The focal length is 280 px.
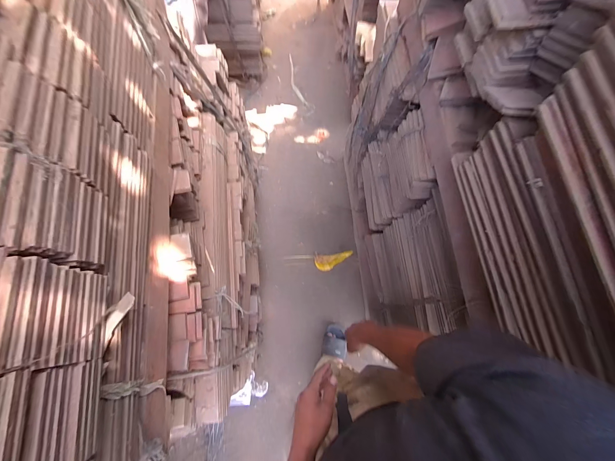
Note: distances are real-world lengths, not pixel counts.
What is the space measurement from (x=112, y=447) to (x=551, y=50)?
71.7 cm

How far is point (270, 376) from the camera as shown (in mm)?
1328

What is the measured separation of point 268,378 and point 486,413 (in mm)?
1292

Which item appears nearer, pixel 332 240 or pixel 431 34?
pixel 431 34

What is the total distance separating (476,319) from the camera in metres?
0.55

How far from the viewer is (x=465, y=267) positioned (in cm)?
56.8

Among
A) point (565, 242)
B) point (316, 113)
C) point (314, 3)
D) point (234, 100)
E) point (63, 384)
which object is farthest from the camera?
point (314, 3)

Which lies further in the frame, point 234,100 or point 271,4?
point 271,4

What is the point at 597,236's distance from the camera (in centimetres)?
25.4

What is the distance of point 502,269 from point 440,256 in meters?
0.32

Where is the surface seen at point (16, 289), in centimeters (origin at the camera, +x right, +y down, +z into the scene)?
(-24.6, 5.0, 23.9)

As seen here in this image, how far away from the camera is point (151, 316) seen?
0.47 meters

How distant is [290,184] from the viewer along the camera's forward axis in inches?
62.84

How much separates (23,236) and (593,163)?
0.52 meters

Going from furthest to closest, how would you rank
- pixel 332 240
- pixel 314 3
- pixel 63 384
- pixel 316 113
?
pixel 314 3 → pixel 316 113 → pixel 332 240 → pixel 63 384

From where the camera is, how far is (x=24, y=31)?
297mm

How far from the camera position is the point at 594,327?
0.28 meters

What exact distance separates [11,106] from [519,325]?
657 mm

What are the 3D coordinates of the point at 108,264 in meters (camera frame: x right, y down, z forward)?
(-0.262, 0.045, 0.373)

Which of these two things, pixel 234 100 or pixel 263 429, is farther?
pixel 263 429

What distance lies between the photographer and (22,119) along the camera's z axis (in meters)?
0.28

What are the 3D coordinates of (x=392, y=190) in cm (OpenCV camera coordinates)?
(27.4, -12.8, 91.4)

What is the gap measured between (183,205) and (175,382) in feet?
1.24
